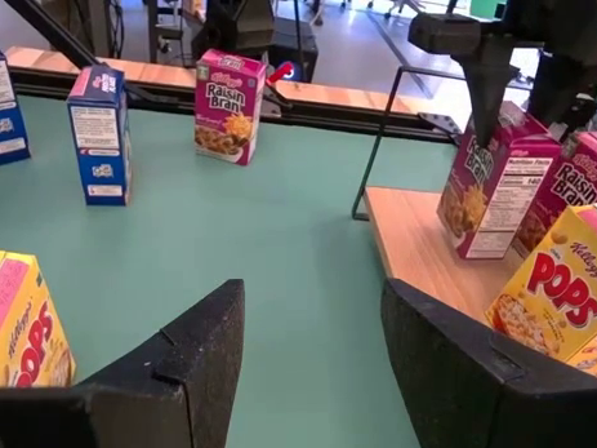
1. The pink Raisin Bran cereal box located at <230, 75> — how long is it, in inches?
I'd say 5.0 inches.
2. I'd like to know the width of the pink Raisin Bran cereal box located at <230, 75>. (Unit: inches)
Close to 3.1 inches.
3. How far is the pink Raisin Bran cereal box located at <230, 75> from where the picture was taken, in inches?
Roughly 18.7 inches.
